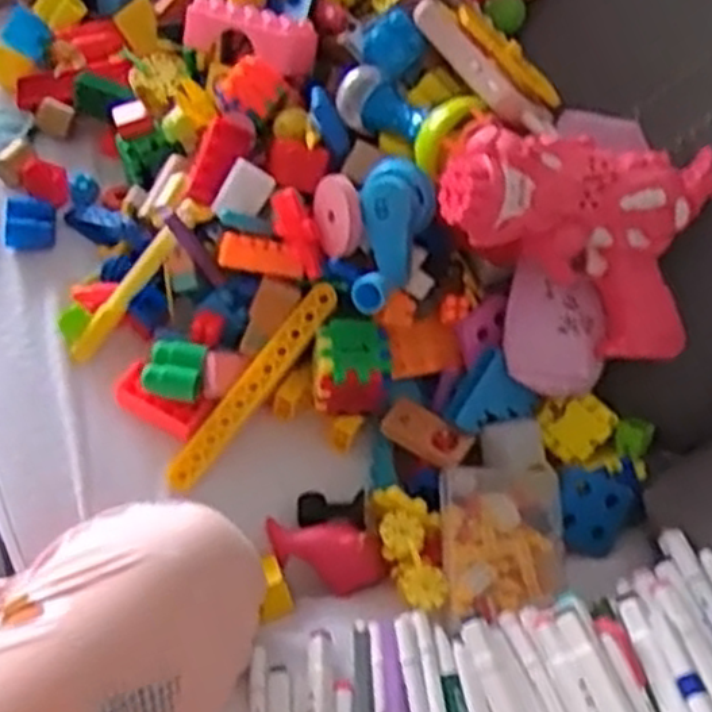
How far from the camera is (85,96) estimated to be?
2.794 ft

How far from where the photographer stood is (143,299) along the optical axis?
73.4 centimetres

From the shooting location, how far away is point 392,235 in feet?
2.221

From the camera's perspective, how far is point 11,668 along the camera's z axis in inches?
19.93

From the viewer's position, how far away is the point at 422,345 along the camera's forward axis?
2.329 feet

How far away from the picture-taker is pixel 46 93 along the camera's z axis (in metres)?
0.853

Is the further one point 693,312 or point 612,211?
point 693,312

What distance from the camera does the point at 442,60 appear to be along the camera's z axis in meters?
0.707

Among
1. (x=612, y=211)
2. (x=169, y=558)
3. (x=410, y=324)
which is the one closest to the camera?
(x=169, y=558)

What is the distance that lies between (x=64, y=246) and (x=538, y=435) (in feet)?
1.325

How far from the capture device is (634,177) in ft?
2.101

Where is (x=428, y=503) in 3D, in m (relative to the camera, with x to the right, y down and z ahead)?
(0.049, 0.101, 0.676)

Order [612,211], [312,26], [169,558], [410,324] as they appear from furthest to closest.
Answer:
[312,26] > [410,324] > [612,211] > [169,558]

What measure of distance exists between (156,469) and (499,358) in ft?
0.830

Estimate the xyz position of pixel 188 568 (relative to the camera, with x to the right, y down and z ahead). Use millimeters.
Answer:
(-98, 123, 556)

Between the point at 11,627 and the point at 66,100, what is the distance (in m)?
0.504

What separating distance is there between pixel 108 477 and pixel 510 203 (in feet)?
1.085

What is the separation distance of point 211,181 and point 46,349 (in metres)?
0.181

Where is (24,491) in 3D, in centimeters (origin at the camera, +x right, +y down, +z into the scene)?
(-24.4, 10.0, 69.5)

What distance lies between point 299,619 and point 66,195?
40.5cm

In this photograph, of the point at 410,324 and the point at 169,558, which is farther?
the point at 410,324

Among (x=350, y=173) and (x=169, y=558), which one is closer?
(x=169, y=558)

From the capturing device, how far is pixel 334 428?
0.705m
